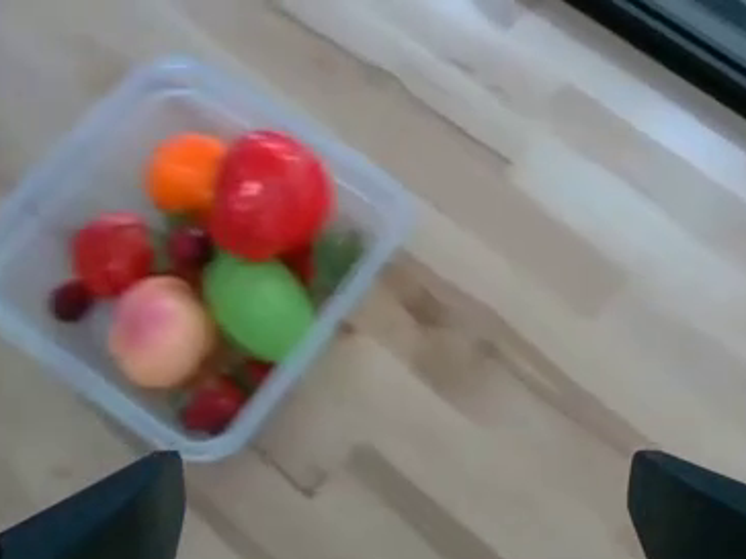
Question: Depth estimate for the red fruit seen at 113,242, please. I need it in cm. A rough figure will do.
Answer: 34 cm

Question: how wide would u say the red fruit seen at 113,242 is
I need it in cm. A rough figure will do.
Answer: 4 cm

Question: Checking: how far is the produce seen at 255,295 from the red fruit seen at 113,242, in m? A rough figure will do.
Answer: 0.08 m

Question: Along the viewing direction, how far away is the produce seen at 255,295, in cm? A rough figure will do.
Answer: 33 cm

